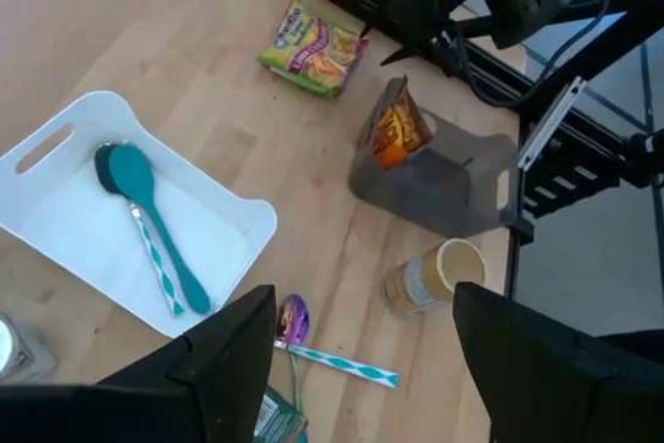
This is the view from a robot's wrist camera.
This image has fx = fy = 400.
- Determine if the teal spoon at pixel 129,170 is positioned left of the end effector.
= Yes.
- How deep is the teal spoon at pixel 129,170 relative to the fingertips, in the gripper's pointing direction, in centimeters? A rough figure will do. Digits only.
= 28
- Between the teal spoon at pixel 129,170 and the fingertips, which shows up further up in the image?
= The teal spoon at pixel 129,170.
